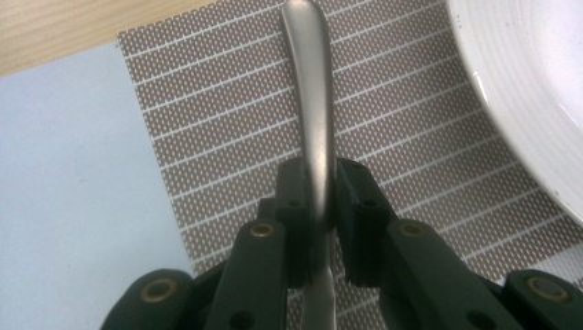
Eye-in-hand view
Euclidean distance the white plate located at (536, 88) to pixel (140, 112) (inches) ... 5.6
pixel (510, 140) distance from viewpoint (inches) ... 3.3
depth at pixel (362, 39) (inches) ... 5.0
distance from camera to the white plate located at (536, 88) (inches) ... 3.7
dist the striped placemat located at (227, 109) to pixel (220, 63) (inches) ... 0.8
